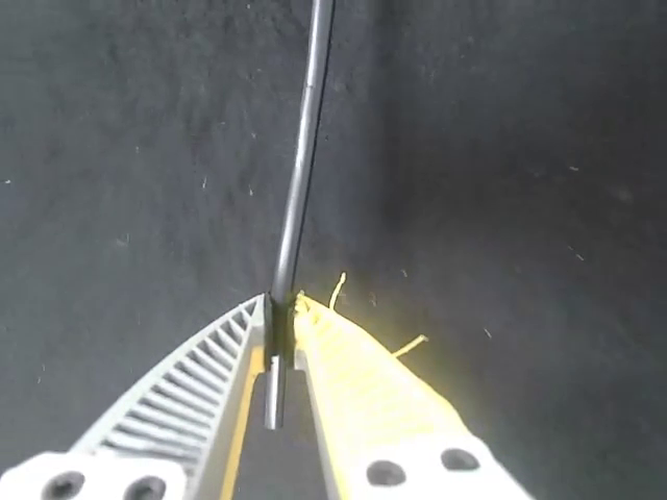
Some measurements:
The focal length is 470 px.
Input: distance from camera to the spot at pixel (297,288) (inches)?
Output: Estimated at 6.8 inches.
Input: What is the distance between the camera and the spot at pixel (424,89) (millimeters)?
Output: It's roughly 141 millimeters from the lens.
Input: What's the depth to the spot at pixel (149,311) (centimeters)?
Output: Roughly 20.1 centimeters.
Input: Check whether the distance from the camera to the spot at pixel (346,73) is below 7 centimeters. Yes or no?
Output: No
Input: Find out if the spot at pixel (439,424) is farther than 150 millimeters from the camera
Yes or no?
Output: No
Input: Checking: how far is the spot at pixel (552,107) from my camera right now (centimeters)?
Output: Somewhere near 13.3 centimeters.
